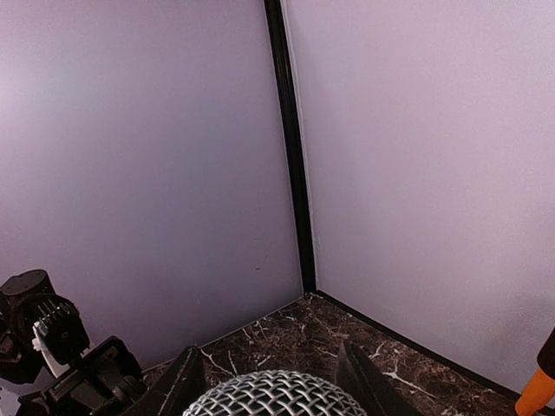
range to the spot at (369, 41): 0.467 metres.
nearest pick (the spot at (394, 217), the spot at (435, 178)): The spot at (435, 178).
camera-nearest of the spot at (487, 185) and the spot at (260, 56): The spot at (487, 185).
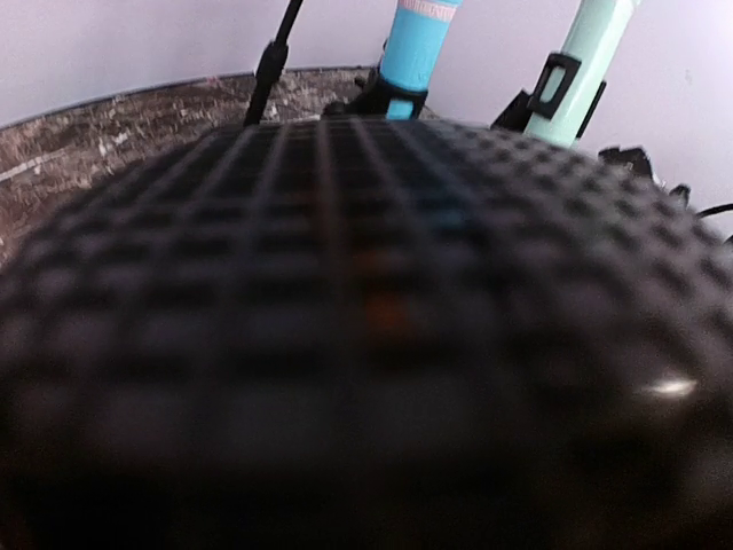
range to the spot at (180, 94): 0.455 metres.
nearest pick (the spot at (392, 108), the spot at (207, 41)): The spot at (392, 108).
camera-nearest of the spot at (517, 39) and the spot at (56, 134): The spot at (56, 134).
